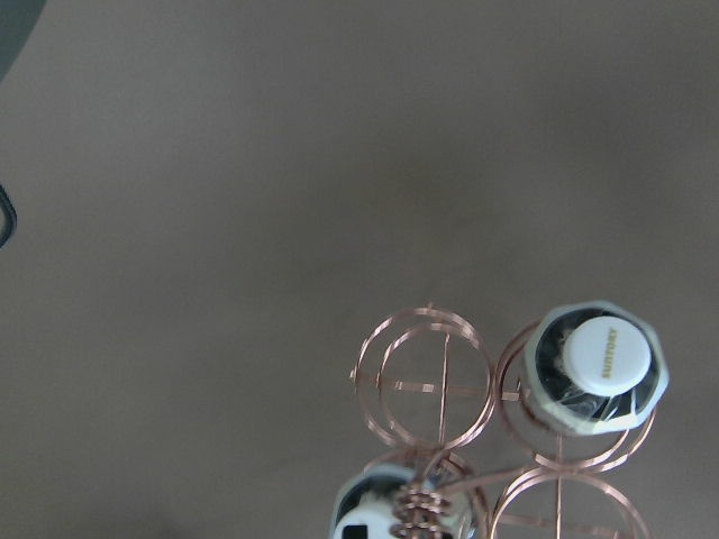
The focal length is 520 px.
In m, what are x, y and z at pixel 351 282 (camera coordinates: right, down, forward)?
(-0.009, 0.009, 0.500)

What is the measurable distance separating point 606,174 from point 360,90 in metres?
0.246

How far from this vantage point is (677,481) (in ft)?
1.379

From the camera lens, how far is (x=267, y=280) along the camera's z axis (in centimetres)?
52.4

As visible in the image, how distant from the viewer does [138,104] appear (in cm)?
58.7

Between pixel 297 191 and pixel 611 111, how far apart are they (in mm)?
300

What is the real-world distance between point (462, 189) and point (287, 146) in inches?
7.22

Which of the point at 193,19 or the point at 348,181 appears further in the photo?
the point at 193,19

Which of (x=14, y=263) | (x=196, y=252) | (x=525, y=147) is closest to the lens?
(x=525, y=147)

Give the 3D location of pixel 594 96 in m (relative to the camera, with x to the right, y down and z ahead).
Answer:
(0.211, -0.159, 0.470)

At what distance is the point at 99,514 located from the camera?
0.535m

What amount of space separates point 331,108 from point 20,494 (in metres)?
0.530

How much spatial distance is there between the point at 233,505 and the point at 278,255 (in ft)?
0.812

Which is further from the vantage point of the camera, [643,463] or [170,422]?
[170,422]

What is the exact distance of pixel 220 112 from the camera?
557 millimetres

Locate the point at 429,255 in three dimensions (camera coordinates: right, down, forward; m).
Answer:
(0.065, -0.016, 0.491)

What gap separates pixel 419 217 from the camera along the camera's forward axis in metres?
0.497

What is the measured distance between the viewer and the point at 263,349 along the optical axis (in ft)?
1.692

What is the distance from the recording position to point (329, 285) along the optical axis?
19.90 inches

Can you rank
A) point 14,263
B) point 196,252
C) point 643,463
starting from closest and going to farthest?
point 643,463 → point 196,252 → point 14,263

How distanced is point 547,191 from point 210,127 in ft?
1.148

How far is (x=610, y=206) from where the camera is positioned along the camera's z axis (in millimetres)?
456

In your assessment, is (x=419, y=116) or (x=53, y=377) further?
(x=53, y=377)
